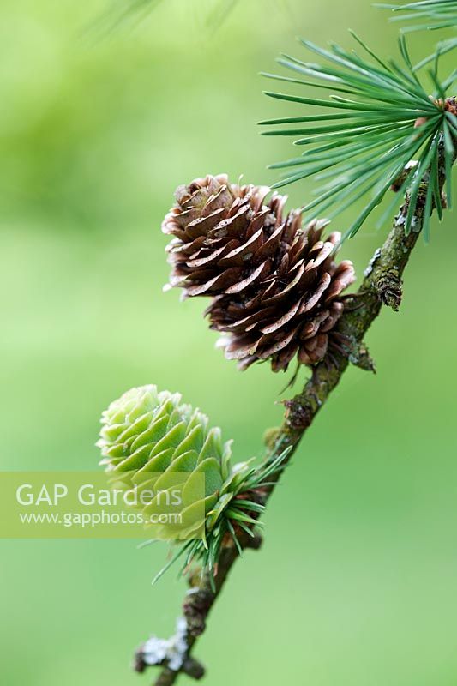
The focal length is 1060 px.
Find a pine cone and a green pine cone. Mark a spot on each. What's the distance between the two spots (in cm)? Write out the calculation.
Pine cone: pixel (256, 271), depth ≈ 15.2 cm
Green pine cone: pixel (189, 454), depth ≈ 15.7 cm
Gap across the image ≈ 2.8 cm
Depth gap = 15.7 - 15.2 = 0.5 cm
Distance = √(gap across the image² + depth gap²) = √(2.8² + 0.5²) = 2.8 cm
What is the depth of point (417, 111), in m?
0.136
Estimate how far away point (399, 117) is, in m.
0.137
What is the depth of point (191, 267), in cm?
15.3
